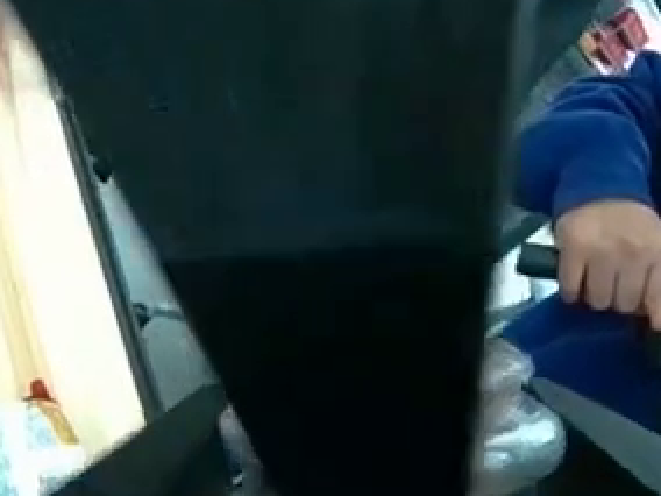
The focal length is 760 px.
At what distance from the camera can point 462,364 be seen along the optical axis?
0.06m

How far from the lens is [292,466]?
66mm

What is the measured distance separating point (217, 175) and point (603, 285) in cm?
49.5

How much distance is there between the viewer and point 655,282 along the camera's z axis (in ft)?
1.64

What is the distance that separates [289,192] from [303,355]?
14 millimetres

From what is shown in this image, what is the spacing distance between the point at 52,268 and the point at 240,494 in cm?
47.1

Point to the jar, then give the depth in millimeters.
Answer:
(499, 464), 81 millimeters

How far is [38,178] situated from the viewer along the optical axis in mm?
559

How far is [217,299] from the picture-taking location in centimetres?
6.0

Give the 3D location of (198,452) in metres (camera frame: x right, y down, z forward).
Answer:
(-0.015, 0.023, 0.083)

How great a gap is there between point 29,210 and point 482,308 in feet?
1.72

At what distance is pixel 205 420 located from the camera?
9.1 cm

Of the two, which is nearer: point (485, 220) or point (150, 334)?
point (485, 220)

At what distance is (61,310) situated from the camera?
0.51 m

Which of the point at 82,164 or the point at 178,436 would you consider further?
the point at 82,164

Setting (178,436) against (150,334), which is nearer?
(178,436)

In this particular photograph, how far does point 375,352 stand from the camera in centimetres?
6.2

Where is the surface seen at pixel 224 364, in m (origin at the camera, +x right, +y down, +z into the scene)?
(-0.009, 0.010, 0.062)
